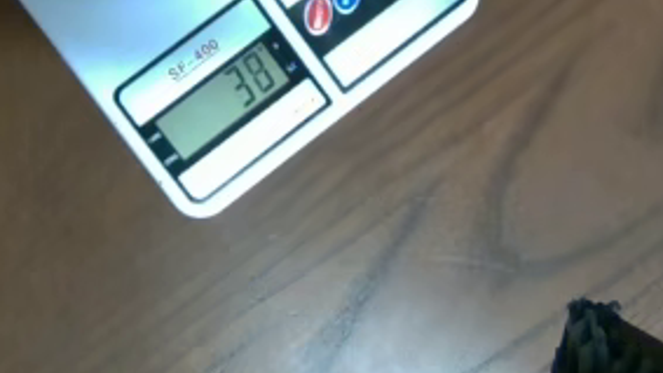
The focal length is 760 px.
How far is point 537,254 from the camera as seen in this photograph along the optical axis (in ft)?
1.10

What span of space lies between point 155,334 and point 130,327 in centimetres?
1.1

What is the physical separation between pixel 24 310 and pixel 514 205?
205 mm

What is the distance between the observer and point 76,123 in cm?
29.9

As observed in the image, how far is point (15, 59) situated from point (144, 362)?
132 millimetres

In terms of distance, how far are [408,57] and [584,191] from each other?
9.7cm

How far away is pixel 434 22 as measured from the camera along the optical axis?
310 millimetres

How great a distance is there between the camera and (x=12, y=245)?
295mm

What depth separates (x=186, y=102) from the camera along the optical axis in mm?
288

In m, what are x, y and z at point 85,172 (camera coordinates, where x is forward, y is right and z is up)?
(0.300, -0.100, 0.005)

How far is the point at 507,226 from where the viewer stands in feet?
1.09

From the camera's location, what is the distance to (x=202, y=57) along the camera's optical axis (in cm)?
28.6

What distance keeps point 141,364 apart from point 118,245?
0.05m

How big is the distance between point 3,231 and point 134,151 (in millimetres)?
61

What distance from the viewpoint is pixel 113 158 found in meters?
0.30

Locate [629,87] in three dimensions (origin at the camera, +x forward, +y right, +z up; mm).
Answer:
(343, 127, 43)

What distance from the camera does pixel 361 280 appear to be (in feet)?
1.06

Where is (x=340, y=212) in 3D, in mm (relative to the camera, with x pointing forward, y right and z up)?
(320, 3, -10)

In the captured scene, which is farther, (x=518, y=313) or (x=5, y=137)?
(x=518, y=313)

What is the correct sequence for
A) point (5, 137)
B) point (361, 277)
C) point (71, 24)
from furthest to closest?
point (361, 277) > point (5, 137) > point (71, 24)

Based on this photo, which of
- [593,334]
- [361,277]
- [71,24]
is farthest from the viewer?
[361,277]

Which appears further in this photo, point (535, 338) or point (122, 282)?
point (535, 338)

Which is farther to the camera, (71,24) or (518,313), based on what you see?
(518,313)
